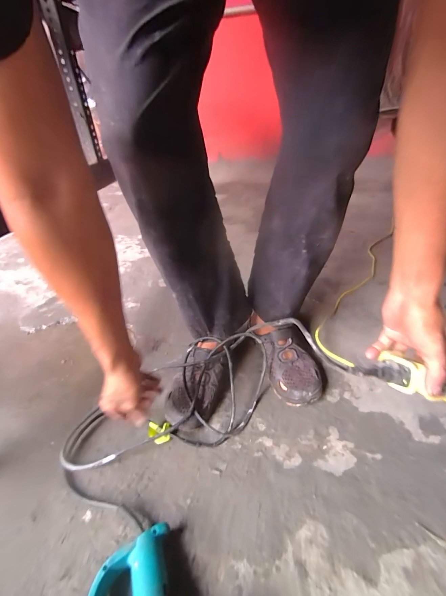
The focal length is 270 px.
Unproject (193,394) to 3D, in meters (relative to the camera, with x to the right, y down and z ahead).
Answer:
(-0.059, 0.193, 0.540)

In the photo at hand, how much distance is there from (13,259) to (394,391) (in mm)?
1400

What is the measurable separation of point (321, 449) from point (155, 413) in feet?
1.065

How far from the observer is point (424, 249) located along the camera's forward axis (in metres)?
0.320

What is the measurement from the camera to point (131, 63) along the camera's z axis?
0.306 metres

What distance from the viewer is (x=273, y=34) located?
14.06 inches

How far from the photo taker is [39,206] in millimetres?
245

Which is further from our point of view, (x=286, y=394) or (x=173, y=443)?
(x=286, y=394)

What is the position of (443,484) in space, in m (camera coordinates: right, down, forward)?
(0.343, 0.291, 0.420)

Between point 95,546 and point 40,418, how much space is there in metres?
0.290

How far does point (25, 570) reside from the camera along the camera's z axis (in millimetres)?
370

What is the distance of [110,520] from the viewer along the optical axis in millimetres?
407

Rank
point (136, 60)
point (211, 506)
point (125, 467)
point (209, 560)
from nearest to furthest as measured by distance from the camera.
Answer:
point (136, 60) < point (209, 560) < point (211, 506) < point (125, 467)

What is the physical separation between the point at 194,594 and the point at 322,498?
0.713ft

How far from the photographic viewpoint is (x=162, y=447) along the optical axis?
0.503 meters

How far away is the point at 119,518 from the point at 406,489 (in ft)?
1.468

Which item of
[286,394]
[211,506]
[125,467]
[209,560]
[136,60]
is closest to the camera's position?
[136,60]

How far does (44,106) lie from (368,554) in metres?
0.614

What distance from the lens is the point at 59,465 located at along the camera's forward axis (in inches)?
18.97

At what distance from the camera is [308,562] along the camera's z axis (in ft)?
1.182

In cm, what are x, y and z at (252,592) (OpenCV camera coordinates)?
(3.8, 37.2, 34.0)

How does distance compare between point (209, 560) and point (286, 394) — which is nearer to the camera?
point (209, 560)

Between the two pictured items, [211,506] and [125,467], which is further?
[125,467]
